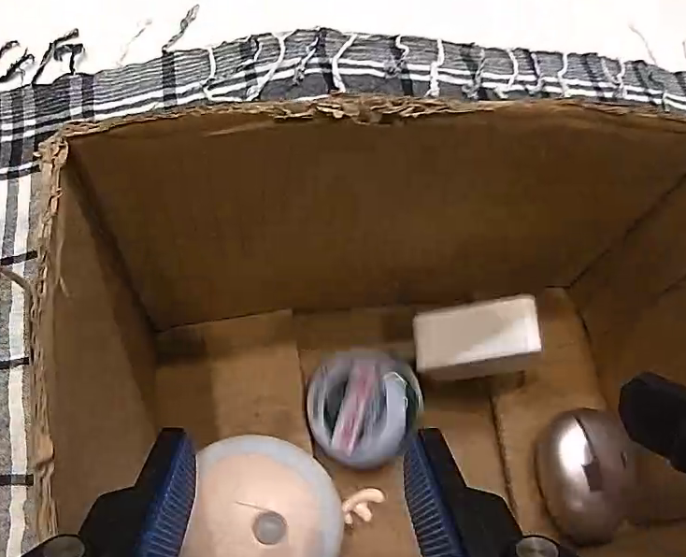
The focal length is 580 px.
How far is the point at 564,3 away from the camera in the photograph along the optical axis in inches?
17.51

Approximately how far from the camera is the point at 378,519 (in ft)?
0.779

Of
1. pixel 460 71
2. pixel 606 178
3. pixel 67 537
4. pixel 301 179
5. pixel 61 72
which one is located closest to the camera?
pixel 67 537

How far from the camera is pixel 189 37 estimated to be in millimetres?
359

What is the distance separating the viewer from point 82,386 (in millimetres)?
131

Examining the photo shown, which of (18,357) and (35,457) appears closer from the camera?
(35,457)

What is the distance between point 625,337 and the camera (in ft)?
0.845

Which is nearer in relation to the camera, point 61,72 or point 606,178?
point 606,178

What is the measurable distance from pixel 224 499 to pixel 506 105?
0.540 feet

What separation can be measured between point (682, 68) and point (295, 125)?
0.460m

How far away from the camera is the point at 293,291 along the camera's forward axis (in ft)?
0.802

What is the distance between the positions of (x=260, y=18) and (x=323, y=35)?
4.9 centimetres

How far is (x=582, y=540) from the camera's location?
22.8 centimetres

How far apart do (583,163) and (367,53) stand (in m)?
0.225

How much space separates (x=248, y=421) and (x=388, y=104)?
0.153m

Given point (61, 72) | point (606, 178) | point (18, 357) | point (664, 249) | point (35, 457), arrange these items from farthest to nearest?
1. point (61, 72)
2. point (18, 357)
3. point (664, 249)
4. point (606, 178)
5. point (35, 457)

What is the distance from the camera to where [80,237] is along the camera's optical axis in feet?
0.467

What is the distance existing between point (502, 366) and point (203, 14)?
31.1 centimetres

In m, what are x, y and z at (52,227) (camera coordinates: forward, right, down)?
(0.122, -0.068, -0.012)

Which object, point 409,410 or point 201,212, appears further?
point 409,410

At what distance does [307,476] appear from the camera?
0.683 feet

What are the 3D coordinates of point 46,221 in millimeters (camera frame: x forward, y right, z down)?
(122, -70, -14)

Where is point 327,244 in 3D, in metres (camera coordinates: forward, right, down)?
(0.212, -0.006, -0.013)
